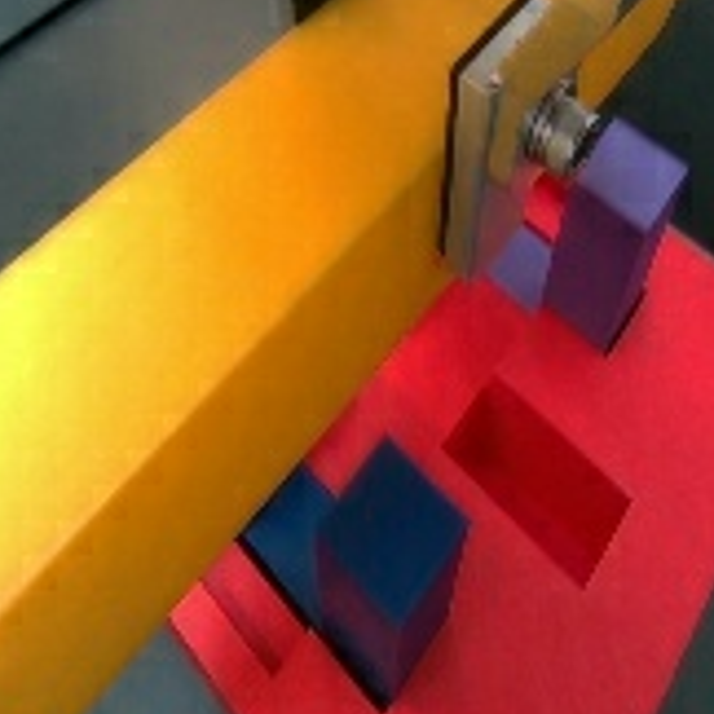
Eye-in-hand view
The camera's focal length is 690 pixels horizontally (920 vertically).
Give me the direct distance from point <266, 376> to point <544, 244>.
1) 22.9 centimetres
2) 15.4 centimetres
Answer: 1
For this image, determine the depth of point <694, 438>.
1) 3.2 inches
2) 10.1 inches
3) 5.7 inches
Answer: 2
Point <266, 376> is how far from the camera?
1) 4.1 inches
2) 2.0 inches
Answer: 1
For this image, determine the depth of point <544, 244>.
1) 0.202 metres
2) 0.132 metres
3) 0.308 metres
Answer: 3
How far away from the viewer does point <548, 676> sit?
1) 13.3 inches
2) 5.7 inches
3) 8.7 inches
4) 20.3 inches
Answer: 3
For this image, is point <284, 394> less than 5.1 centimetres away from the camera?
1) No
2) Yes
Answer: 1
